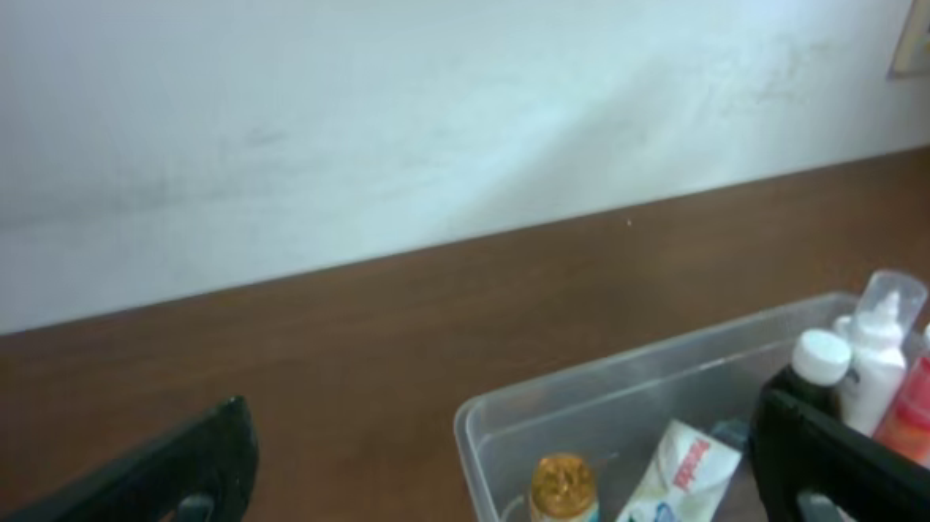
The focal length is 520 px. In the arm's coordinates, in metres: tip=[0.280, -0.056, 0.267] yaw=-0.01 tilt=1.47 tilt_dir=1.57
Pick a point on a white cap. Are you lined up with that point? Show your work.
White cap: at (820, 358)
Spot straight below the gripper: below the image
Gap right in the image ≈ 0.191 m
Gap up in the image ≈ 0.172 m
Image right, in the arm's axes = (cos(yaw), sin(yaw)) = (cos(-0.01), sin(-0.01)) = (1.000, -0.010)
Image up, in the arm's axes = (-sin(yaw), cos(yaw)) = (0.010, 1.000)
Move = gap right * image right + gap up * image up = 0.191 * (1.000, -0.010) + 0.172 * (0.010, 1.000) = (0.193, 0.170) m
New position = tip + move = (0.280, -0.056) + (0.193, 0.170) = (0.473, 0.114) m
Length of the move = sqrt(0.193^2 + 0.170^2) = 0.257 m
Lined up (within 0.02 m)? 0.257 >= 0.02, so no
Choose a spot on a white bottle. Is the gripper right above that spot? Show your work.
White bottle: at (870, 385)
Spot straight below the gripper: below the image
Gap right in the image ≈ 0.233 m
Gap up in the image ≈ 0.173 m
Image right, in the arm's axes = (cos(yaw), sin(yaw)) = (cos(-0.01), sin(-0.01)) = (1.000, -0.010)
Image up, in the arm's axes = (-sin(yaw), cos(yaw)) = (0.010, 1.000)
Move = gap right * image right + gap up * image up = 0.233 * (1.000, -0.010) + 0.173 * (0.010, 1.000) = (0.235, 0.171) m
New position = tip + move = (0.280, -0.056) + (0.235, 0.171) = (0.515, 0.115) m
Length of the move = sqrt(0.235^2 + 0.171^2) = 0.291 m
Lined up (within 0.02 m)? 0.291 >= 0.02, so no
